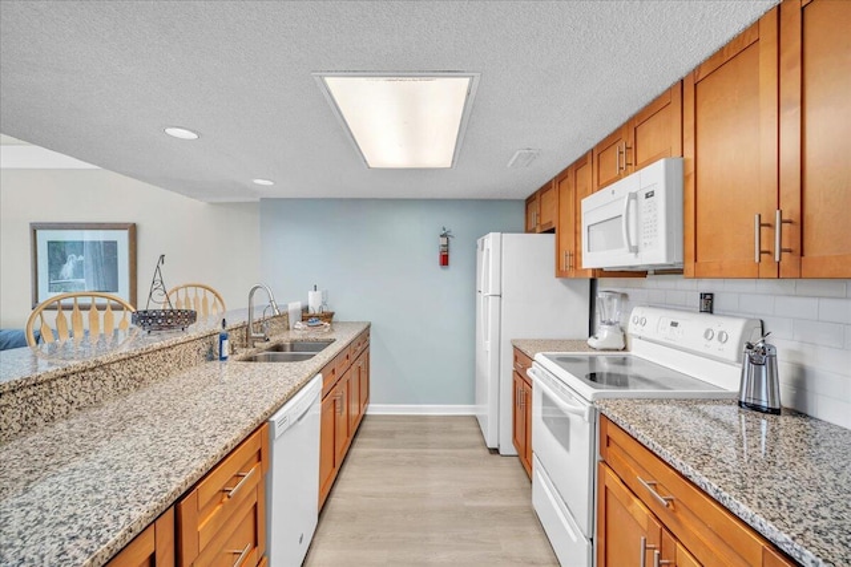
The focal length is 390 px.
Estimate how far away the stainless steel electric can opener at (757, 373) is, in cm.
129.1
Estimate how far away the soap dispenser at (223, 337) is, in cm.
207.2
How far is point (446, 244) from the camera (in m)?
3.76
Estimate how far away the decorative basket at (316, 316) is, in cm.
350.6
